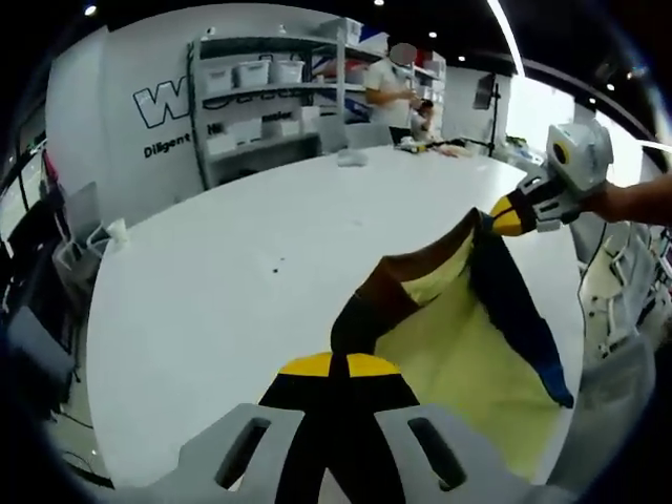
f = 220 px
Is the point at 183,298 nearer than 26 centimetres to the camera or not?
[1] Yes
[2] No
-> [2]
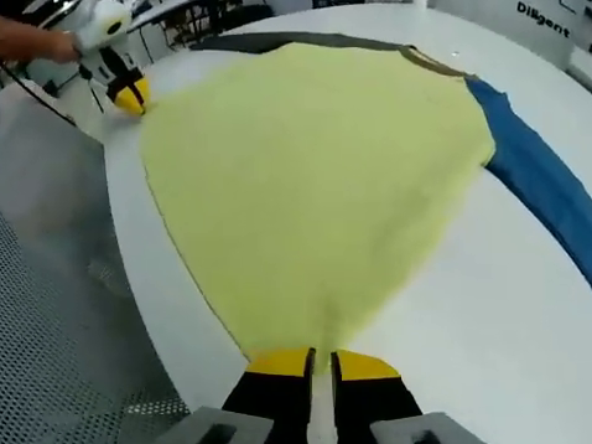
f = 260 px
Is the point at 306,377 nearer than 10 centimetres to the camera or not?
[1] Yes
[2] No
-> [1]
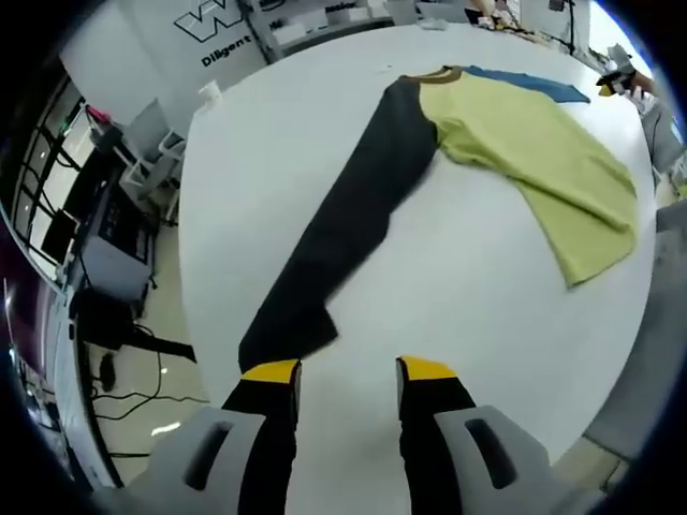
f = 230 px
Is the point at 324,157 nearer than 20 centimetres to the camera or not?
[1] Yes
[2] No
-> [2]
